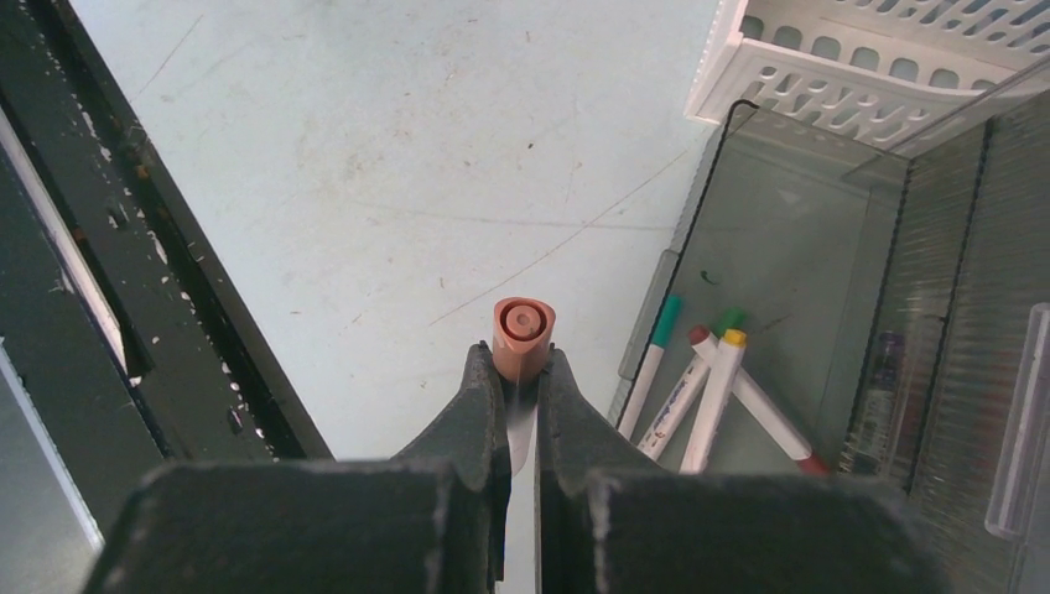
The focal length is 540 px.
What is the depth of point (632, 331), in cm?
32.1
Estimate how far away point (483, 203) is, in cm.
33.2
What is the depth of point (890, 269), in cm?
25.6
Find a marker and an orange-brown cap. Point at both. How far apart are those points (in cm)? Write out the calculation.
Marker: at (669, 314), depth: about 30.6 cm
Orange-brown cap: at (523, 316), depth: about 10.5 cm
Offset across the image: about 8.1 cm
Depth offset = 30.6 - 10.5 = 20.1 cm
Distance = sqrt(offset across the image^2 + depth offset^2) = sqrt(8.1^2 + 20.1^2) = 21.7 cm
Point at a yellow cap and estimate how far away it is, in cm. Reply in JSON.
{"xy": [734, 337], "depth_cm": 27.3}
